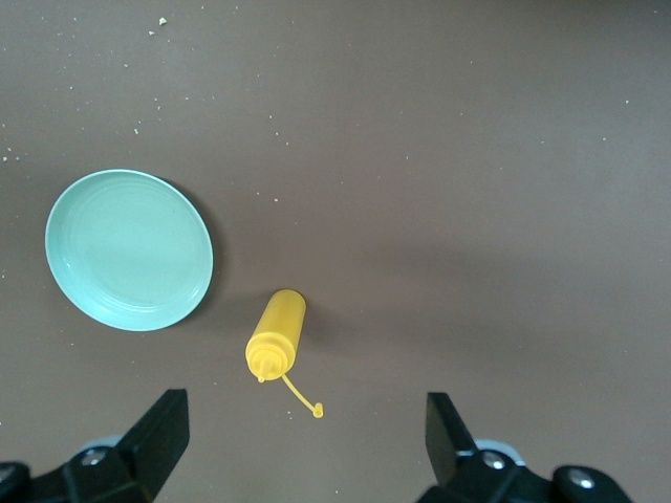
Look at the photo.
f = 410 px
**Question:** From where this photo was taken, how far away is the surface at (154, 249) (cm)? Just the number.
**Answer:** 49.8

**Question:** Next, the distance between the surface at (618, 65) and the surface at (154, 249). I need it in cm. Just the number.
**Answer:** 57.8

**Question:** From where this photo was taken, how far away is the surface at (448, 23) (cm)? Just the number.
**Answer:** 43.8

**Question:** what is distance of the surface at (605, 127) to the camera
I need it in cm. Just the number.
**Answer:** 46.4

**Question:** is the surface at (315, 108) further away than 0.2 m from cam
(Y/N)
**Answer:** Y

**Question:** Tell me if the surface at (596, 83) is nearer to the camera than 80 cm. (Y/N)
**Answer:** Y

